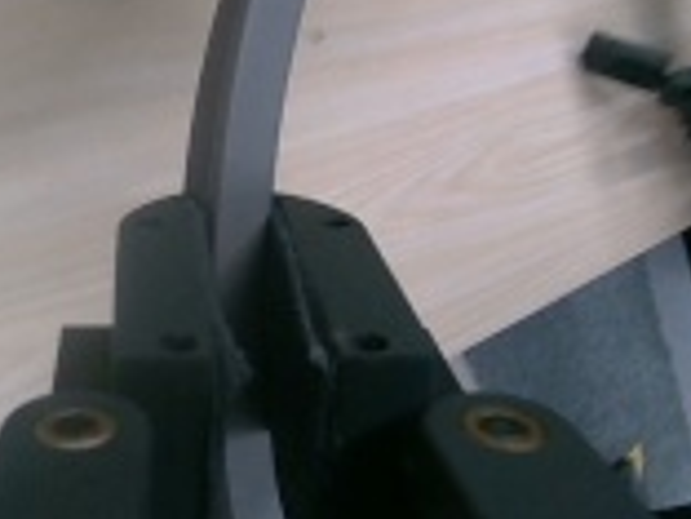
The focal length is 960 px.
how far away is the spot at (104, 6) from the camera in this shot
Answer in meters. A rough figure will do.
0.33

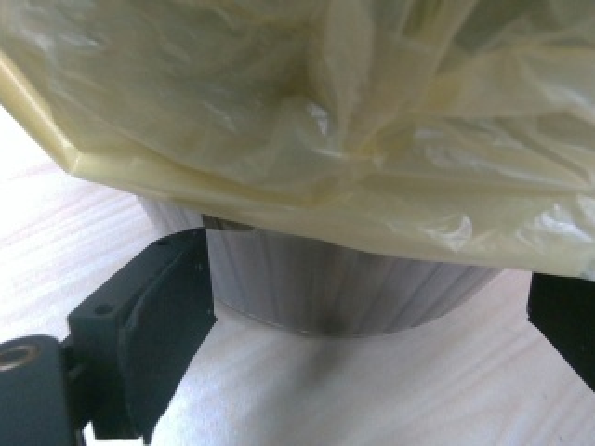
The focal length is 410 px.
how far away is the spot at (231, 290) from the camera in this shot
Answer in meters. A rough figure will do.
0.13

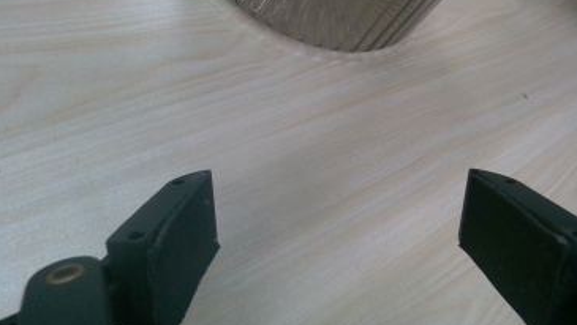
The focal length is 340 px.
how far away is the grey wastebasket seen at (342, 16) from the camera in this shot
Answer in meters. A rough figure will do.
0.18

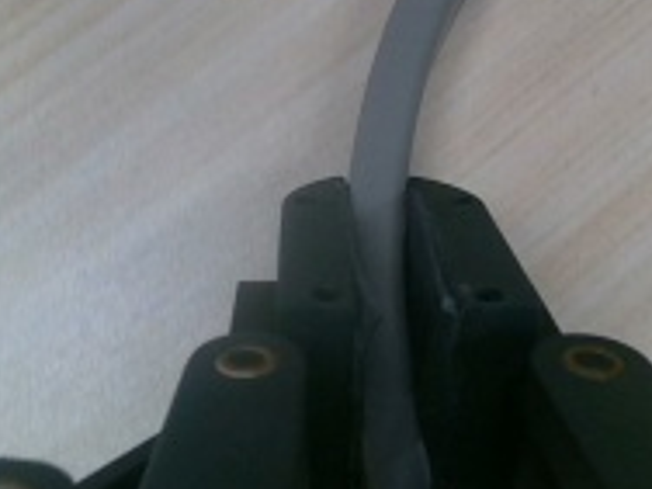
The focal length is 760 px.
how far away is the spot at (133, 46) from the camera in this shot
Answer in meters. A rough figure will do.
0.12

